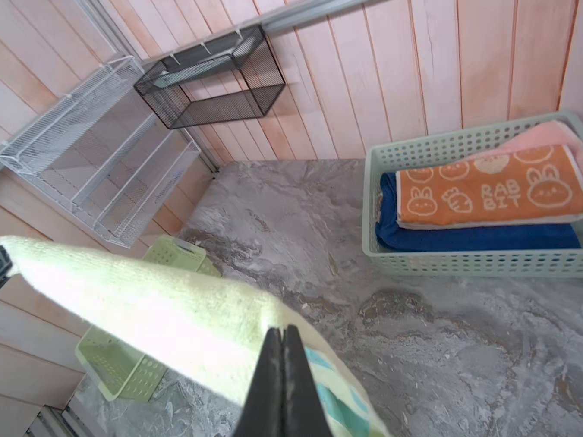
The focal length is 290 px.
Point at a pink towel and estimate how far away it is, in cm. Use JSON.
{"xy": [549, 138], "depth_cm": 47.1}
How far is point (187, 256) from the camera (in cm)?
75.0
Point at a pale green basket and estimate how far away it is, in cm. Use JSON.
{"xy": [514, 259], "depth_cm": 40.3}
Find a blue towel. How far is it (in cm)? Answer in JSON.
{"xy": [477, 237], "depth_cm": 46.8}
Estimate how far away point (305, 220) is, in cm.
69.6
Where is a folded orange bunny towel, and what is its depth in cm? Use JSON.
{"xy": [491, 190], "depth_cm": 48.6}
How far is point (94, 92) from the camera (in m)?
0.685
